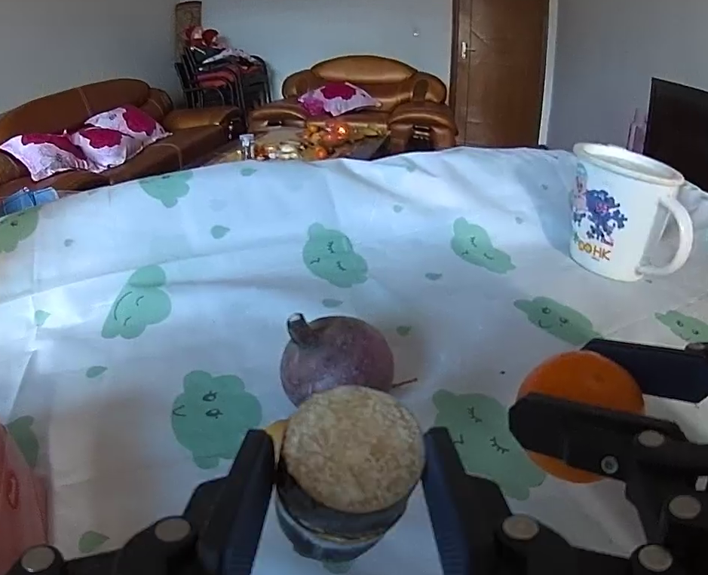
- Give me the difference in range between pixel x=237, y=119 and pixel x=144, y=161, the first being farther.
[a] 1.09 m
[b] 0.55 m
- [a]
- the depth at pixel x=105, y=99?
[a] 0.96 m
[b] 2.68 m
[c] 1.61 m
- [b]
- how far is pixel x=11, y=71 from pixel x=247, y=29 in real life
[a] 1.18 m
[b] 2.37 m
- [b]
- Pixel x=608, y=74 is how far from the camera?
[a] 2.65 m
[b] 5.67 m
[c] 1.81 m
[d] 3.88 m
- [a]
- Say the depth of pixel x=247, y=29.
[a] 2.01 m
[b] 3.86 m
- [b]
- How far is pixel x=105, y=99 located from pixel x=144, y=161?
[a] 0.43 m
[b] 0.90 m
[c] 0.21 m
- [b]
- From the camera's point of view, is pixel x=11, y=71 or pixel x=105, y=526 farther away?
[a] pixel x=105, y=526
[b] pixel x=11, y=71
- [b]
